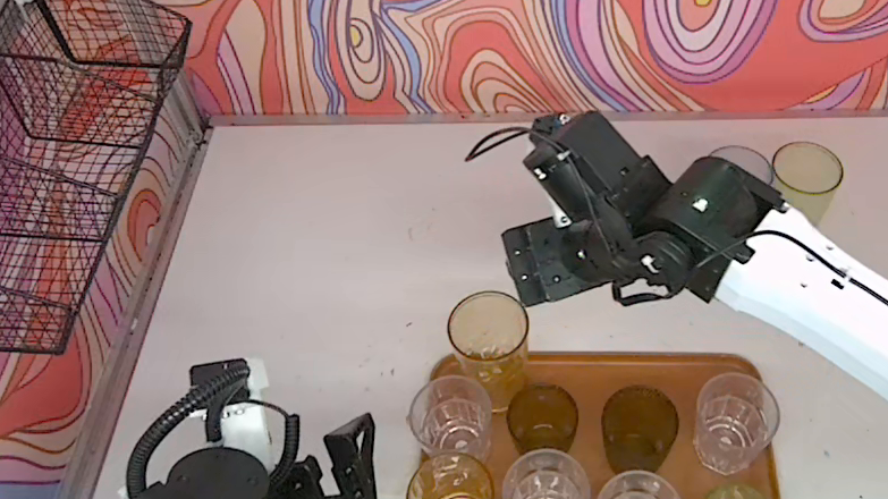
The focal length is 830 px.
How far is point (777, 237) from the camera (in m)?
0.48
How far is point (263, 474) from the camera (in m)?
0.50
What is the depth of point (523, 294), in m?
0.69
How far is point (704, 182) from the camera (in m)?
0.54
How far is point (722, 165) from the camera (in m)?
0.54
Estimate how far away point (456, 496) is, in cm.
86.8
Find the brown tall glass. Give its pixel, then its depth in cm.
(639, 423), 85.6 cm
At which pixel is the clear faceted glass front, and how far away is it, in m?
(546, 492), 0.870 m
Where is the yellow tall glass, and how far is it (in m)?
(485, 328), 0.841 m
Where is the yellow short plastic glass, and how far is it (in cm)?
(449, 496), 87.0 cm
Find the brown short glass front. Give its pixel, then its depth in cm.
(539, 415), 85.8 cm
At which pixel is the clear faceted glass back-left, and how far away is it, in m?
(454, 415), 0.912 m
